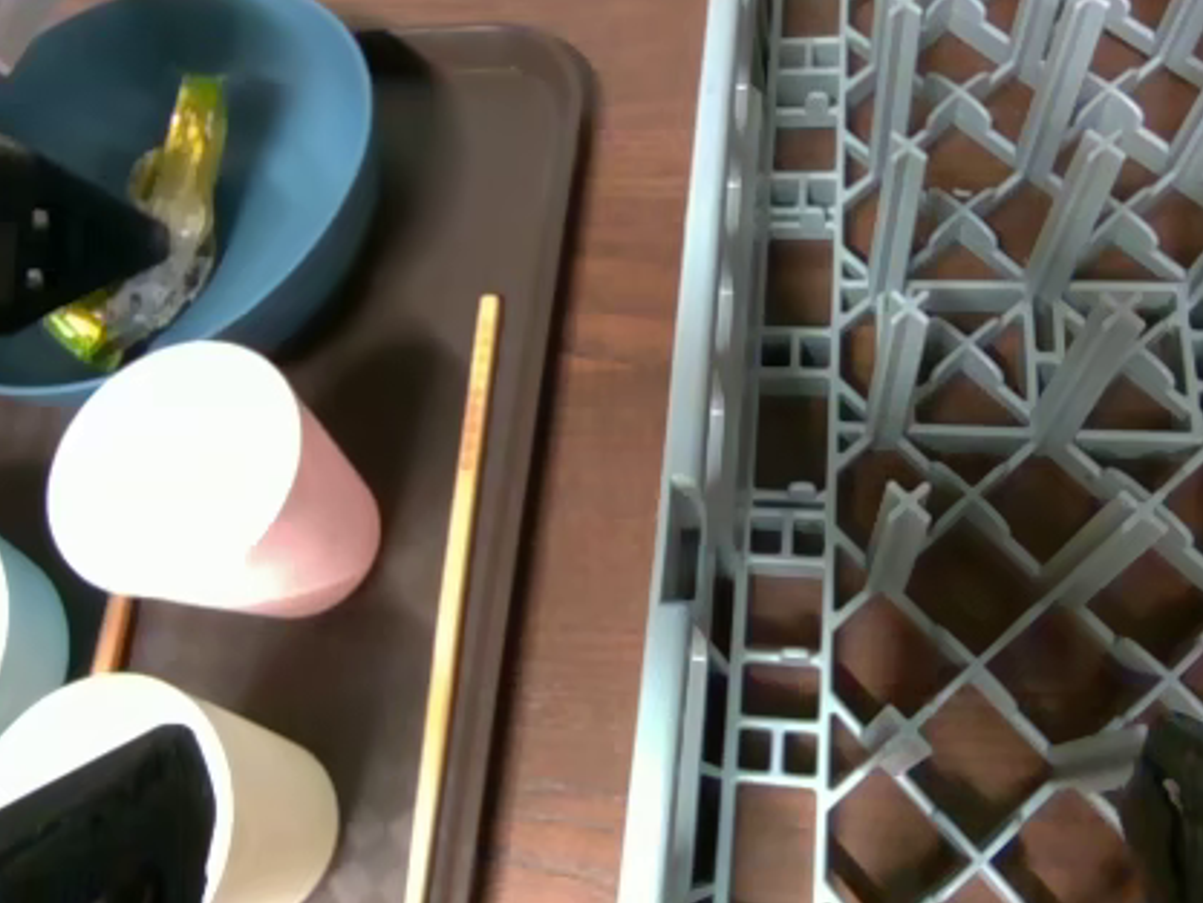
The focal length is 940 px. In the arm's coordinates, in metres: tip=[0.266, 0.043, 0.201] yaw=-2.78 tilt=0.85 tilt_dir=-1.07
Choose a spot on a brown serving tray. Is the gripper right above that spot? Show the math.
Brown serving tray: at (483, 87)
Spot straight below the gripper: (760, 845)
Offset right in the image ≈ -0.108 m
Offset up in the image ≈ 0.308 m
Image right, in the arm's axes = (cos(yaw), sin(yaw)) = (cos(-2.78), sin(-2.78)) = (-0.935, -0.354)
Image up, in the arm's axes = (-sin(yaw), cos(yaw)) = (0.354, -0.935)
Move = offset right · image right + offset up · image up = -0.108 · (-0.935, -0.354) + 0.308 · (0.354, -0.935) = (0.210, -0.250) m
Goal = tip + move = (0.266, 0.043) + (0.210, -0.250) = (0.476, -0.207) m
Distance to move = √(0.210² + (-0.250)²) = 0.326 m
Lined up (within 0.02 m)? 0.326 ≥ 0.02, so no
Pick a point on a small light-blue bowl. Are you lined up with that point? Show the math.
Small light-blue bowl: at (79, 105)
Spot straight below the gripper: (760, 845)
Offset right in the image ≈ -0.283 m
Offset up in the image ≈ 0.297 m
Image right, in the arm's axes = (cos(yaw), sin(yaw)) = (cos(-2.78), sin(-2.78)) = (-0.935, -0.354)
Image up, in the arm's axes = (-sin(yaw), cos(yaw)) = (0.354, -0.935)
Move = offset right · image right + offset up · image up = -0.283 · (-0.935, -0.354) + 0.297 · (0.354, -0.935) = (0.370, -0.178) m
Goal = tip + move = (0.266, 0.043) + (0.370, -0.178) = (0.636, -0.135) m
Distance to move = √(0.370² + (-0.178)²) = 0.411 m
Lined up (within 0.02 m)? 0.411 ≥ 0.02, so no
